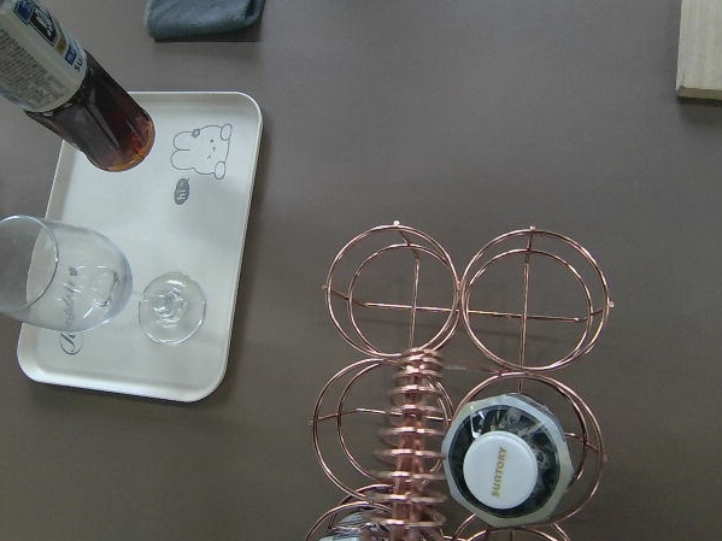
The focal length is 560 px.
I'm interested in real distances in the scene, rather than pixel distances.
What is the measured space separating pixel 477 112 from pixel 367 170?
0.12m

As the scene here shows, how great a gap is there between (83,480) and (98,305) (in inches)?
9.18

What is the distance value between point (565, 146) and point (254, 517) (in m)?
0.42

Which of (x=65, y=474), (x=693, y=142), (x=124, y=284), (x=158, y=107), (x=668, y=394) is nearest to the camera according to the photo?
(x=124, y=284)

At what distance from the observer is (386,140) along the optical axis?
534 mm

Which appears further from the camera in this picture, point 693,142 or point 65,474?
point 65,474

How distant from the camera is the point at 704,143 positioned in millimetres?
477

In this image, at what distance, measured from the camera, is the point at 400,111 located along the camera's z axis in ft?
1.76

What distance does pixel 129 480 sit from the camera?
1.682 feet

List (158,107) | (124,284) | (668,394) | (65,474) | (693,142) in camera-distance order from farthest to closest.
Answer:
(158,107)
(65,474)
(693,142)
(668,394)
(124,284)

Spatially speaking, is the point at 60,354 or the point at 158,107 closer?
the point at 60,354

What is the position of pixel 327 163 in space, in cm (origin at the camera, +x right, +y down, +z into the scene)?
(-3.3, -10.4, 54.1)

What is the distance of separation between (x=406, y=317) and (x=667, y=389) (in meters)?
0.21

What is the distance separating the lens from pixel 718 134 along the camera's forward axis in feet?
1.56

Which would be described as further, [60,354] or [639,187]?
[60,354]

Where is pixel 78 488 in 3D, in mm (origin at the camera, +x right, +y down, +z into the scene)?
(-264, 205, 520)

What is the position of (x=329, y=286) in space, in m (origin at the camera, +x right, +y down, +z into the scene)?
(-0.029, 0.014, 0.510)

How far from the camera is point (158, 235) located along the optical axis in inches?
21.96

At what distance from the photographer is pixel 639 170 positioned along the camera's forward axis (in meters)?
0.48

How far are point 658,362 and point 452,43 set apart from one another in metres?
0.34

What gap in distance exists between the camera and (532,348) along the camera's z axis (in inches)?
18.51

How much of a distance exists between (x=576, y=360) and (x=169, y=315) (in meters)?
0.37

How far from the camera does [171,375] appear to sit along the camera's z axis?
1.720 ft
